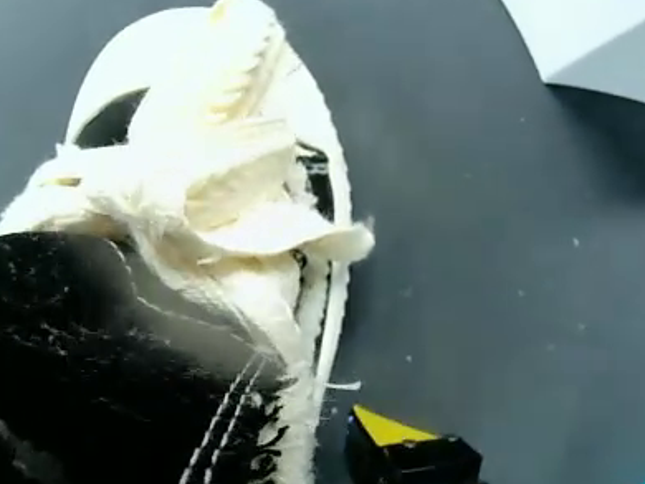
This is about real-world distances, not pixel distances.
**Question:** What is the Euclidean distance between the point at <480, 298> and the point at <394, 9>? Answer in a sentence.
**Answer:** The distance is about 14.4 cm.

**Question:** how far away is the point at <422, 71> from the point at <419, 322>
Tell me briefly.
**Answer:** Best guess: 11.3 cm.

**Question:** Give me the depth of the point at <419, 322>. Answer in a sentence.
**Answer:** Its depth is about 14.1 cm.

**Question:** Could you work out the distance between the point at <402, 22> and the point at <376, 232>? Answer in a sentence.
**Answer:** The distance is about 10.8 cm.

